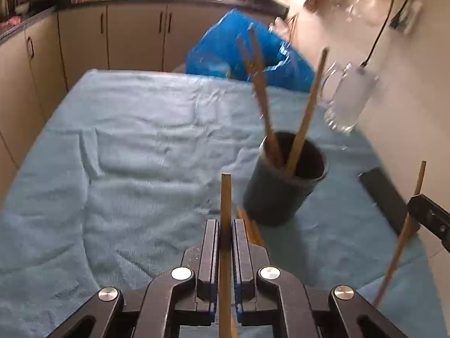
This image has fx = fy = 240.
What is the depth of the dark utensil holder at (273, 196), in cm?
27.5
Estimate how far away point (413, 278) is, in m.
0.269
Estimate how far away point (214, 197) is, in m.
0.321
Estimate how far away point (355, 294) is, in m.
0.062
